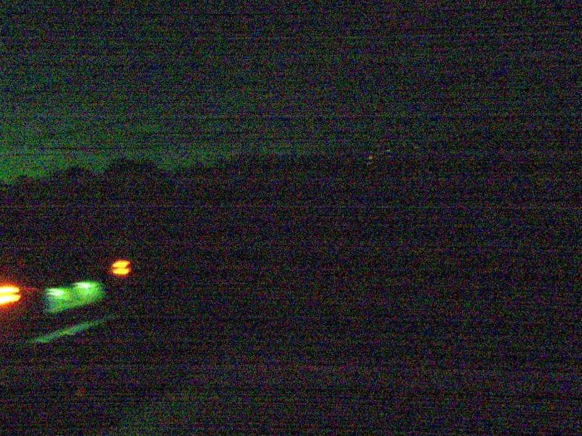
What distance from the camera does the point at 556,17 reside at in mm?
20675

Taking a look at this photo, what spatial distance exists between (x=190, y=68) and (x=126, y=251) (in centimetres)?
1871

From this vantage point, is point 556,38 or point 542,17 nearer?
point 542,17

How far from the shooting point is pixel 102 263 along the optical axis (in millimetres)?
3092

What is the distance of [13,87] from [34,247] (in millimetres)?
25710

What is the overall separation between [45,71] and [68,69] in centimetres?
460

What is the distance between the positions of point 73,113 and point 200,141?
231 inches

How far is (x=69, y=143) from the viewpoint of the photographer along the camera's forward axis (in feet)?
93.8

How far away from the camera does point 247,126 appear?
2400 cm

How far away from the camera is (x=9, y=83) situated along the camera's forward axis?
2577 centimetres

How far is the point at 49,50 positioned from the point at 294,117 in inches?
538

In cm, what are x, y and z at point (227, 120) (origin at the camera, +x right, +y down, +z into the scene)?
(-245, -362, 2389)

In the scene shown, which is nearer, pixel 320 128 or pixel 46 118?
pixel 320 128

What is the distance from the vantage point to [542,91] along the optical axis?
61.7 ft

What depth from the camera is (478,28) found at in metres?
19.5

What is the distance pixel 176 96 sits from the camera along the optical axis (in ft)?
92.8

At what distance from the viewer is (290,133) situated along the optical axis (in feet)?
74.4

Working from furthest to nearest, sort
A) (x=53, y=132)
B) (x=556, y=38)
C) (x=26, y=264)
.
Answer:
(x=53, y=132)
(x=556, y=38)
(x=26, y=264)

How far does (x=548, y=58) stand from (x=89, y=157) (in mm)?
15751

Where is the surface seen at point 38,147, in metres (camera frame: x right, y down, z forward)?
(-10.67, -2.84, 24.75)

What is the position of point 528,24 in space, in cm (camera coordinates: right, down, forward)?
(594, -481, 1700)

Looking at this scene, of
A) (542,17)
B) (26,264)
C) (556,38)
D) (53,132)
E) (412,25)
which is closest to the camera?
(26,264)

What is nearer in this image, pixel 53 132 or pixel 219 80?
pixel 53 132
